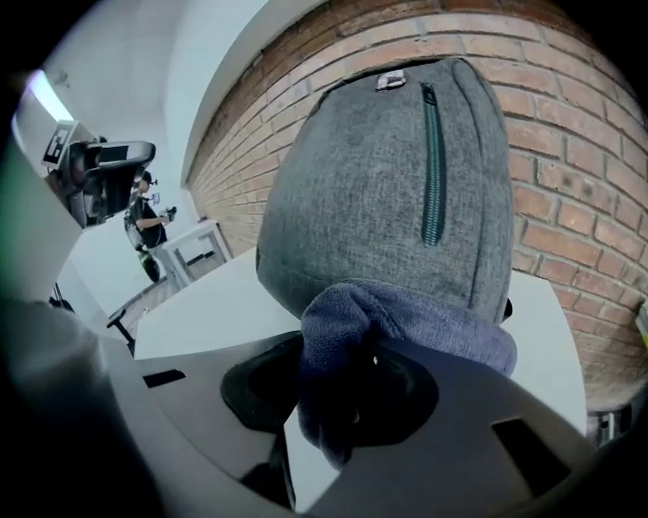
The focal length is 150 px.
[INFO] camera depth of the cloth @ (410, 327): 8.2 centimetres
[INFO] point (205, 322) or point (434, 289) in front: point (434, 289)
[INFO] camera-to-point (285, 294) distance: 15.5 centimetres
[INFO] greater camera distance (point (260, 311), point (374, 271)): point (260, 311)
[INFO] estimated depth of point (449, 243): 7.4 centimetres
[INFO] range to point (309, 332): 8.2 centimetres
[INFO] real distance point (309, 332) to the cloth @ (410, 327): 6.1 centimetres
